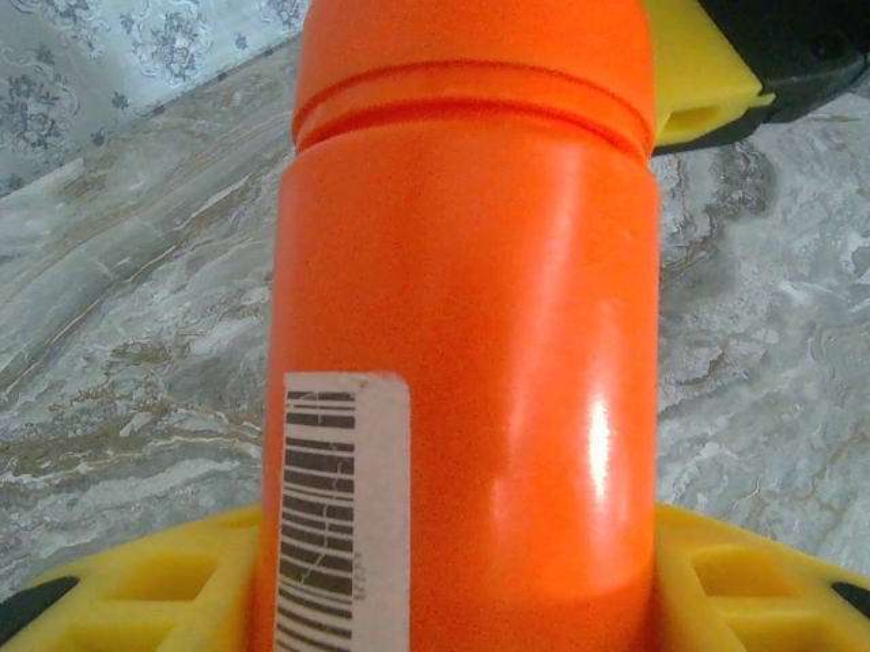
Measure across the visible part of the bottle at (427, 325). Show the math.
Real size ≈ 4.7 cm
Edge pixels: (272, 323), (657, 329)
Size in the image = √((657 − 272)² + (329 − 323)²) = 385 px
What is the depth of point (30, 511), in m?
0.238
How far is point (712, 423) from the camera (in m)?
0.282
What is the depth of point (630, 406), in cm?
6.2
